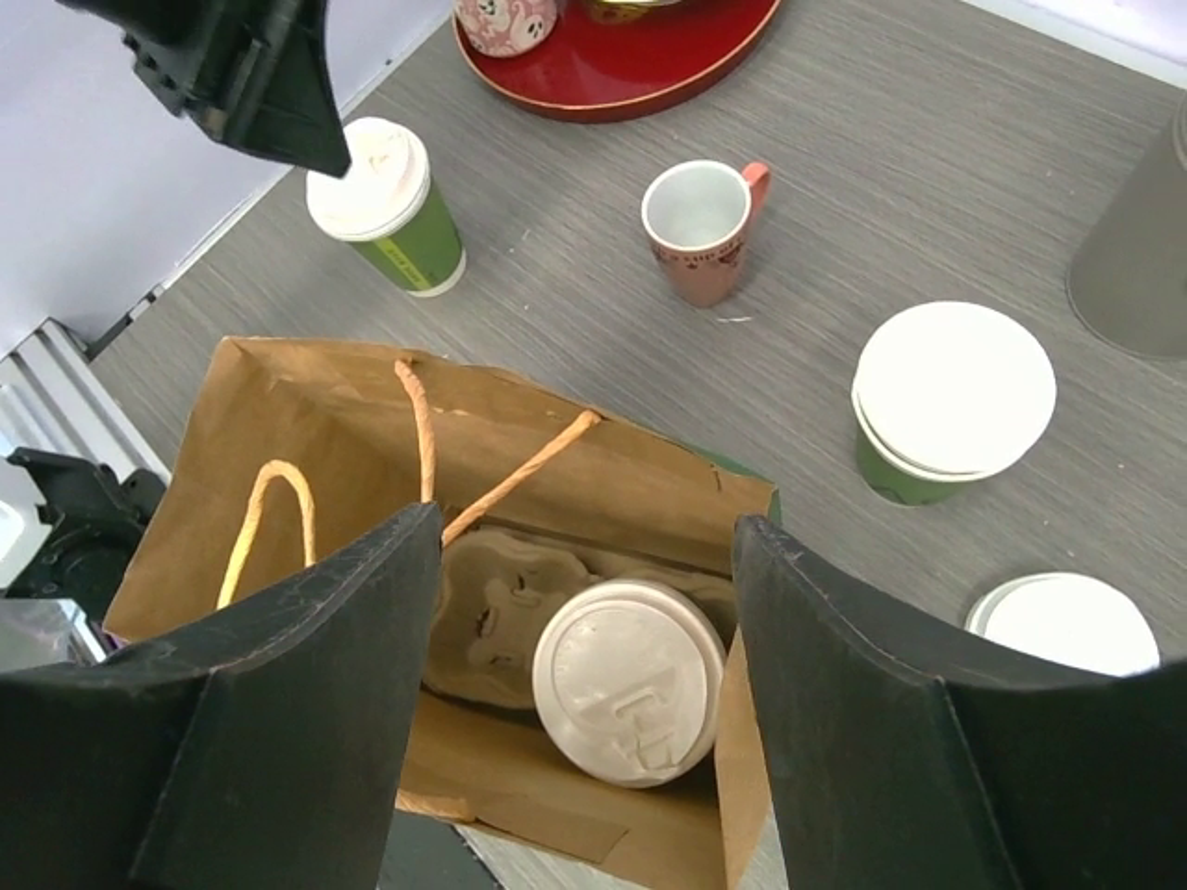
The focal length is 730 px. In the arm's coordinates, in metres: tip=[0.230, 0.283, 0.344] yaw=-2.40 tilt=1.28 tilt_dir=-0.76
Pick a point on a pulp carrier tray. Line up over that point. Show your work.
Pulp carrier tray: at (486, 605)
Where the gripper would land: (680, 644)
Gap right in the image ≈ -0.136 m
Gap up in the image ≈ 0.042 m
Image right, in the arm's axes = (cos(yaw), sin(yaw)) = (cos(-2.40), sin(-2.40)) = (-0.737, -0.675)
Image up, in the arm's axes = (-sin(yaw), cos(yaw)) = (0.675, -0.737)
Move = gap right × image right + gap up × image up = -0.136 × (-0.737, -0.675) + 0.042 × (0.675, -0.737) = (0.129, 0.061) m
New position = tip + move = (0.230, 0.283) + (0.129, 0.061) = (0.359, 0.344) m
Length of the move = √(0.129² + 0.061²) = 0.143 m
Lined up already (within 0.02 m)? 0.143 ≥ 0.02, so no
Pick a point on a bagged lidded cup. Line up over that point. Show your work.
Bagged lidded cup: at (625, 679)
Where the gripper would land: (680, 644)
Gap right in the image ≈ -0.025 m
Gap up in the image ≈ -0.014 m
Image right, in the arm's axes = (cos(yaw), sin(yaw)) = (cos(-2.40), sin(-2.40)) = (-0.737, -0.675)
Image up, in the arm's axes = (-sin(yaw), cos(yaw)) = (0.675, -0.737)
Move = gap right × image right + gap up × image up = -0.025 × (-0.737, -0.675) + (-0.014) × (0.675, -0.737) = (0.009, 0.027) m
New position = tip + move = (0.230, 0.283) + (0.009, 0.027) = (0.239, 0.310) m
Length of the move = √(0.009² + 0.027²) = 0.028 m
Lined up already (within 0.02 m)? 0.028 ≥ 0.02, so no
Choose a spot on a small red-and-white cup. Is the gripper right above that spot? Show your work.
Small red-and-white cup: at (701, 225)
Where the gripper would land: (680, 644)
Gap right in the image ≈ 0.016 m
Gap up in the image ≈ 0.287 m
Image right, in the arm's axes = (cos(yaw), sin(yaw)) = (cos(-2.40), sin(-2.40)) = (-0.737, -0.675)
Image up, in the arm's axes = (-sin(yaw), cos(yaw)) = (0.675, -0.737)
Move = gap right × image right + gap up × image up = 0.016 × (-0.737, -0.675) + 0.287 × (0.675, -0.737) = (0.182, -0.222) m
New position = tip + move = (0.230, 0.283) + (0.182, -0.222) = (0.412, 0.061) m
Length of the move = √(0.182² + (-0.222)²) = 0.287 m
Lined up (within 0.02 m)? 0.287 ≥ 0.02, so no
